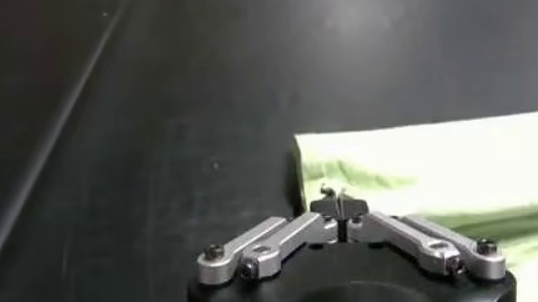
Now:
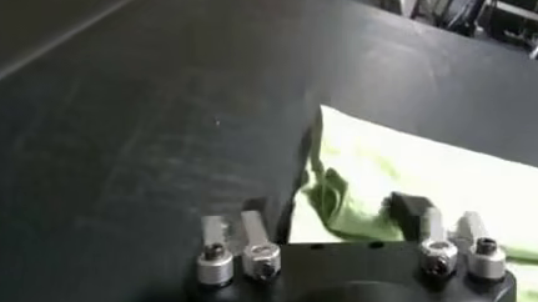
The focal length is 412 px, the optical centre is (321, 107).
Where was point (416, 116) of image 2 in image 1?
[384, 78]
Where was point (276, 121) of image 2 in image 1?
[263, 141]
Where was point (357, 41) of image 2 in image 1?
[311, 15]
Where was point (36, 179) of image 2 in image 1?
[93, 285]
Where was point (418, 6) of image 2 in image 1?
out of view
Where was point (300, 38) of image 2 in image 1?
[257, 36]
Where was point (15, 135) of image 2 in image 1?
[58, 253]
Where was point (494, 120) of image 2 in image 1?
[457, 48]
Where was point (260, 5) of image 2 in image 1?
[209, 15]
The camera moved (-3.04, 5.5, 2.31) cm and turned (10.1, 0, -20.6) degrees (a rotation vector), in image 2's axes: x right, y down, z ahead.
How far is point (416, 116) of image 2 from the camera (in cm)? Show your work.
Match in image 1: (384, 78)
Lens distortion: small
Without the rotation = (384, 78) rotated by (-10.1, 0, 20.6) degrees = (378, 174)
Disparity in y = 174 - 116 = 58 px
Pixels from centre = 174 - 107 = 67 px
Depth = (focal length * move down - pixels from centre * move ahead) / disparity = (412 * 5.5 - 67 * 2.31) / 58 = (2266 - 154.77) / 58 = 2111.23 / 58 = 36.4 cm
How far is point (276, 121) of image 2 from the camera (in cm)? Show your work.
Match in image 1: (263, 141)
Lens distortion: small
Without the rotation = (263, 141) rotated by (-10.1, 0, 20.6) degrees = (240, 191)
Disparity in y = 191 - 121 = 70 px
Pixels from centre = 191 - 107 = 84 px
Depth = (focal length * move down - pixels from centre * move ahead) / disparity = (412 * 5.5 - 84 * 2.31) / 70 = (2266 - 194.04) / 70 = 2071.96 / 70 = 29.6 cm
